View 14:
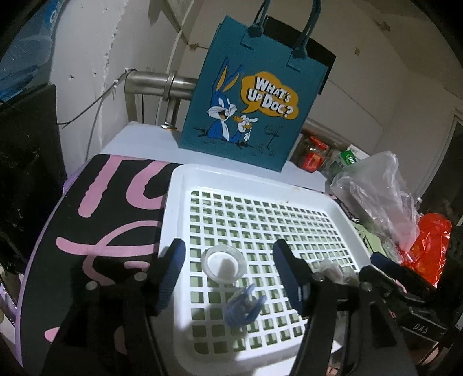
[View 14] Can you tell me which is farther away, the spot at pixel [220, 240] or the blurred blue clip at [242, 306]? The spot at pixel [220, 240].
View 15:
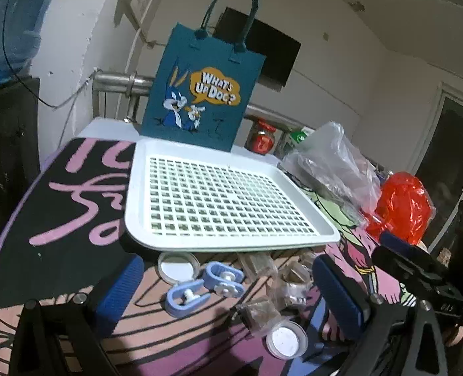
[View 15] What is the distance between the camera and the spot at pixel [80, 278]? Around 131 mm.
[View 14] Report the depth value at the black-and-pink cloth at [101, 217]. Around 168 mm.
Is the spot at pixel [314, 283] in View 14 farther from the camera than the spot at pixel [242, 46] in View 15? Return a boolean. False
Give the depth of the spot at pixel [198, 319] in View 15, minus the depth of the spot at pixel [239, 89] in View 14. -169 mm.
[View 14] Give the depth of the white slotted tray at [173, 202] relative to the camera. Around 181 mm.
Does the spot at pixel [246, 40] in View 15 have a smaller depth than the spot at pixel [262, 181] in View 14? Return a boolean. False
